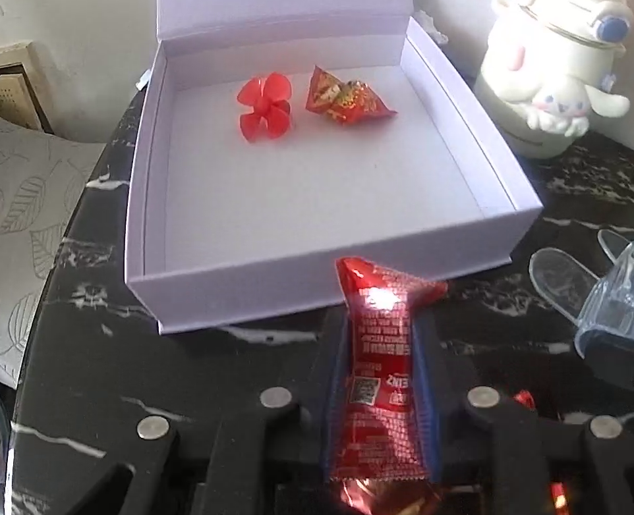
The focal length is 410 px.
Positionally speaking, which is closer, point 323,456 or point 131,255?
point 323,456

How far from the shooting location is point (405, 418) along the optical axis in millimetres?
113

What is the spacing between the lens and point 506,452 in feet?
0.205

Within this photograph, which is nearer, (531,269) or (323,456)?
(323,456)

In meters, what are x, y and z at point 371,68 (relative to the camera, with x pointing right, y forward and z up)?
(0.047, 0.347, 0.176)

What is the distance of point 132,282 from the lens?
175 mm

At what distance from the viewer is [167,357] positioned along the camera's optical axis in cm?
21.7

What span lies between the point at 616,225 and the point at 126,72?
0.788 meters

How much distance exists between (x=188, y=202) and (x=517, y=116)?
238mm

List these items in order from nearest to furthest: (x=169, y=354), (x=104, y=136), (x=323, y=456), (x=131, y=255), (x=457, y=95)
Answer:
(x=323, y=456) → (x=131, y=255) → (x=169, y=354) → (x=457, y=95) → (x=104, y=136)

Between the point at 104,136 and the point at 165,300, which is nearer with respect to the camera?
the point at 165,300

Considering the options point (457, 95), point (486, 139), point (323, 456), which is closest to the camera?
point (323, 456)

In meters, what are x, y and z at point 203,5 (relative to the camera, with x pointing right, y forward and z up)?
(-0.102, 0.278, 0.201)

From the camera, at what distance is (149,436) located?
0.072 m

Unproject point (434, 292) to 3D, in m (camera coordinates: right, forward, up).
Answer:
(0.036, 0.121, -0.011)

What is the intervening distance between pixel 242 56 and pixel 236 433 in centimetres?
31.9

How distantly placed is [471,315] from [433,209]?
0.078 m

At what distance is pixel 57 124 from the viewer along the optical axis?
2.507ft

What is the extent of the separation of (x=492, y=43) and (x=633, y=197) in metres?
0.192

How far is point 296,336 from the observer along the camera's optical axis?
0.225m

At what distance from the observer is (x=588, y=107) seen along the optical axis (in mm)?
212

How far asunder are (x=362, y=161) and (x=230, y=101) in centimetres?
12.8

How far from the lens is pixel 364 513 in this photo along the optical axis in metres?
0.175
